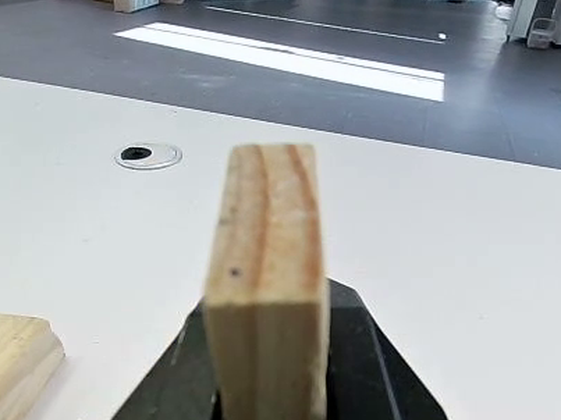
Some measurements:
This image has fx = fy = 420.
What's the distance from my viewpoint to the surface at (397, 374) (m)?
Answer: 0.062m
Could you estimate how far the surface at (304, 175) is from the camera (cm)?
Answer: 7.1cm
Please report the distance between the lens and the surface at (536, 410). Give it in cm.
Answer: 19.0cm
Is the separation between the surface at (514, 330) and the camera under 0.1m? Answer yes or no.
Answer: No
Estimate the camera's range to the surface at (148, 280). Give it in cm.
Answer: 25.1cm
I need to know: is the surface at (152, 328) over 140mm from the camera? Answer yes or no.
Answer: Yes
